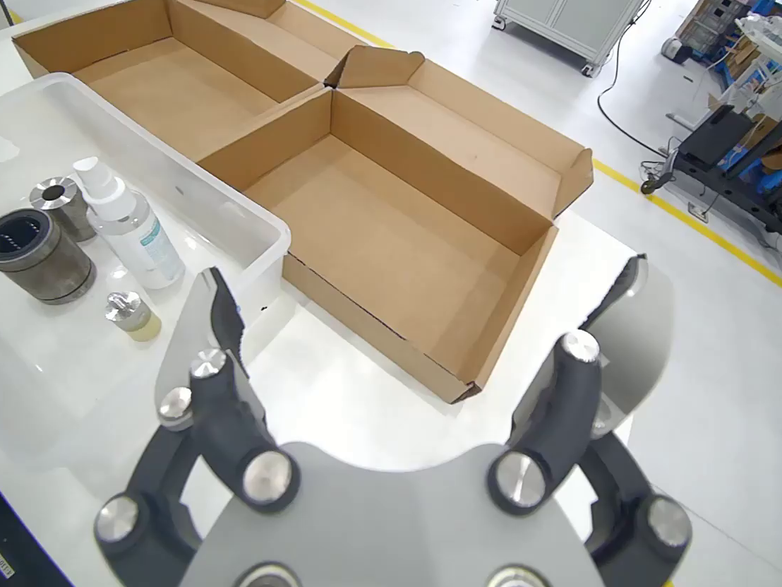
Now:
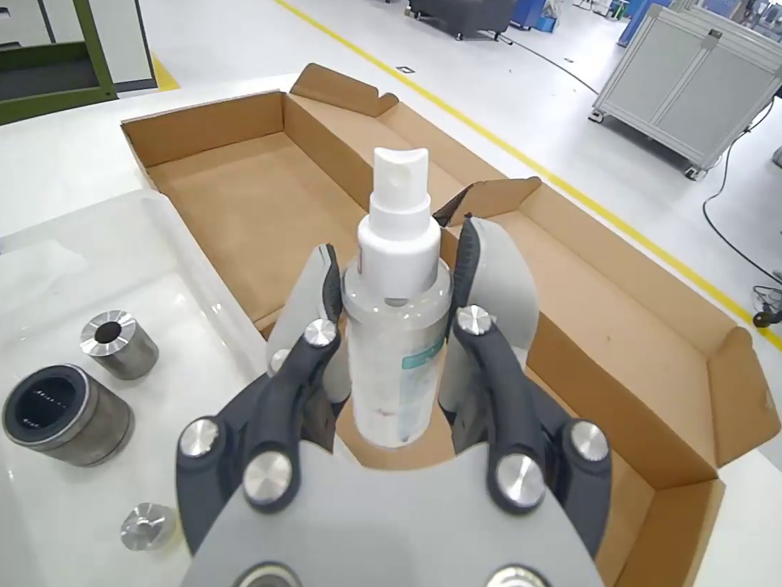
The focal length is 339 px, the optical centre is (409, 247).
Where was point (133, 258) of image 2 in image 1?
[57, 144]
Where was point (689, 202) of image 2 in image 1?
[586, 97]
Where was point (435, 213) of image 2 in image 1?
[325, 81]
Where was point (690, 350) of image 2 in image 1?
[550, 172]
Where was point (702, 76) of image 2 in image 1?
out of view
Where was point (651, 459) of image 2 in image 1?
[513, 232]
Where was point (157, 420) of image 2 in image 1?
[116, 262]
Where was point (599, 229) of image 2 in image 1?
[475, 91]
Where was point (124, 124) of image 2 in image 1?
[15, 39]
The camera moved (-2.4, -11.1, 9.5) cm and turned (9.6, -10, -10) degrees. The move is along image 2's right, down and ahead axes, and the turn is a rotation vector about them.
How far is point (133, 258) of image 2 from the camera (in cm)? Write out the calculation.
Match in image 1: (57, 144)
Lens distortion: too large to triangulate
Depth ≈ 30.5 cm
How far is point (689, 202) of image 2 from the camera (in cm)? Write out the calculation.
Match in image 1: (586, 97)
Lens distortion: too large to triangulate
Depth ≈ 193.7 cm
